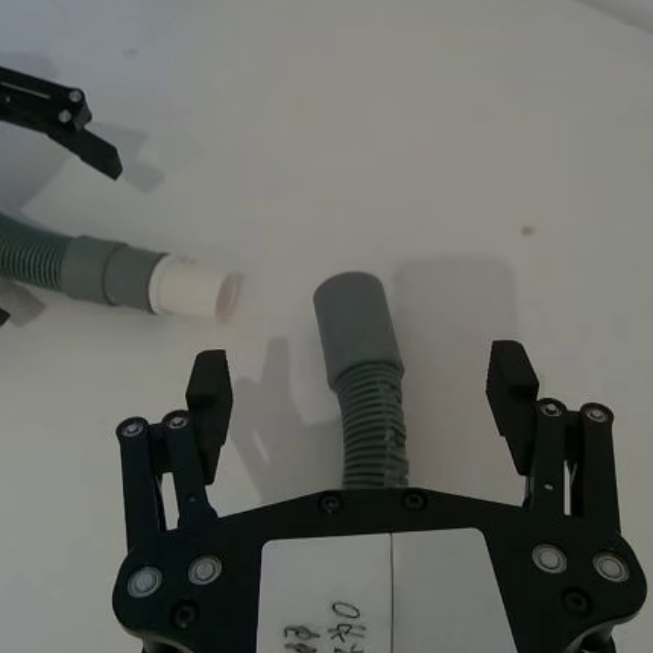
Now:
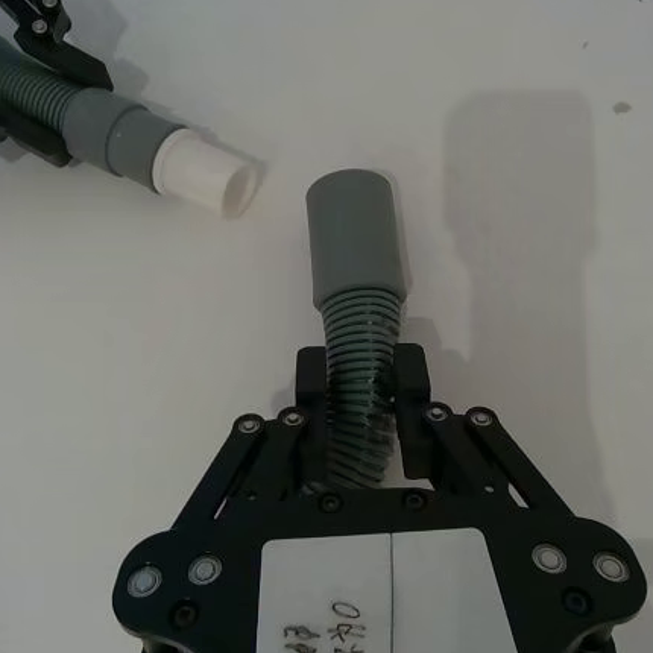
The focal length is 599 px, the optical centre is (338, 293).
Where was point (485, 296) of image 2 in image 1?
[421, 379]
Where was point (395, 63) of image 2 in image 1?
[344, 195]
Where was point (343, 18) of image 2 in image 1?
[302, 161]
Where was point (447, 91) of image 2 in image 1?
[385, 218]
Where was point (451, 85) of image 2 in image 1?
[389, 213]
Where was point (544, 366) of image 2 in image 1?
[472, 435]
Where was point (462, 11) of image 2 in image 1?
[396, 158]
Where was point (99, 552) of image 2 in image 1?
[68, 624]
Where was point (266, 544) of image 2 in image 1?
on the gripper
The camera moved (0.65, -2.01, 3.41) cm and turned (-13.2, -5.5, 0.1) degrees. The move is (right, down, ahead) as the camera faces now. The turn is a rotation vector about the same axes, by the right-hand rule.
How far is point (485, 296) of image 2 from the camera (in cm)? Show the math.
Same point in image 1: (421, 379)
Lens distortion: small
With the camera's turn undone = (421, 379) rotated by (13.2, 5.5, -0.1) degrees = (480, 240)
Parallax in y = 240 − 296 = -56 px
Pixels from centre = 240 − 293 = -53 px
Depth = (focal length × move down − pixels from centre × move ahead) ÷ parallax = (599 × (-2.01) − (-53) × 3.41) ÷ (-56) = (-1203.99 − (-180.73)) ÷ (-56) = -1023.26 ÷ (-56) = 18.3 cm
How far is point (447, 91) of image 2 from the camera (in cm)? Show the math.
Same point in image 1: (385, 218)
Lens distortion: small
With the camera's turn undone = (385, 218) rotated by (13.2, 5.5, -0.1) degrees = (448, 69)
Parallax in y = 69 − 91 = -22 px
Pixels from centre = 69 − 293 = -224 px
Depth = (focal length × move down − pixels from centre × move ahead) ÷ parallax = (599 × (-2.01) − (-224) × 3.41) ÷ (-22) = (-1203.99 − (-763.84)) ÷ (-22) = -440.15 ÷ (-22) = 20.0 cm
